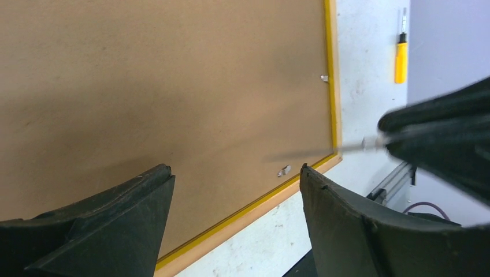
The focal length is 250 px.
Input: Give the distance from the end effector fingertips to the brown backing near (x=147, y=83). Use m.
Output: roughly 0.096 m
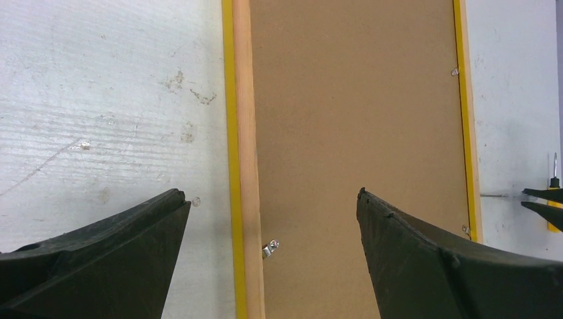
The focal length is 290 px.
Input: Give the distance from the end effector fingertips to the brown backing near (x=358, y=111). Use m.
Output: roughly 0.171 m
